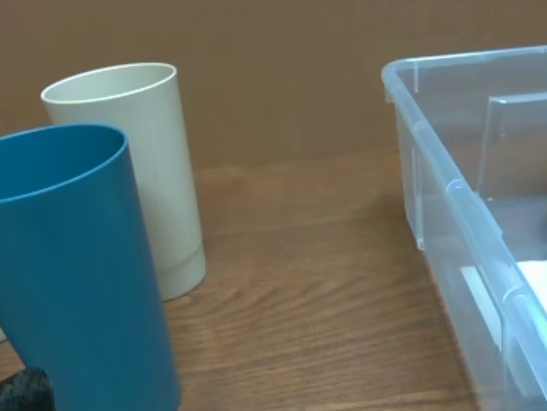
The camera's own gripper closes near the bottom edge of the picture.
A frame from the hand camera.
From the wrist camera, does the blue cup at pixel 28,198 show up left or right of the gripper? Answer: Left
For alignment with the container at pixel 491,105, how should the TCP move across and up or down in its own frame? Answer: Right 15.7 centimetres / down 3.6 centimetres
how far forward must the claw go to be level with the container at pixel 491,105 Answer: Approx. 36.2 centimetres
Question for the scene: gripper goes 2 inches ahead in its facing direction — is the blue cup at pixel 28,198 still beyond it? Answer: Yes
